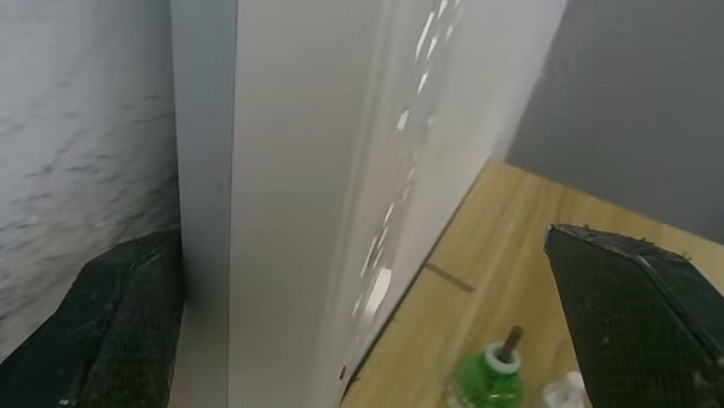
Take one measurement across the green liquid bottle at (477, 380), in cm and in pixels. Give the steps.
Real span ≈ 4.2 cm
Opposite edges: (449, 381), (520, 379)
Apparent span = sqrt((520 - 449)^2 + (381 - 379)^2) = 71 px
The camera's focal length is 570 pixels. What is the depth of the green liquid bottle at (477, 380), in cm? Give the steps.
Depth = focal length * real span / apparent span = 570 * 4.2 / 71 = 33.7 cm
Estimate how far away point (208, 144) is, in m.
0.080
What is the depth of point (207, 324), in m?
0.100
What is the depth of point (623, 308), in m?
0.076
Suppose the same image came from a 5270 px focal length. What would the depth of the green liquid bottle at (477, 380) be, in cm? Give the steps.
Depth = focal length * real span / apparent span = 5270 * 4.2 / 71 = 311.7 cm
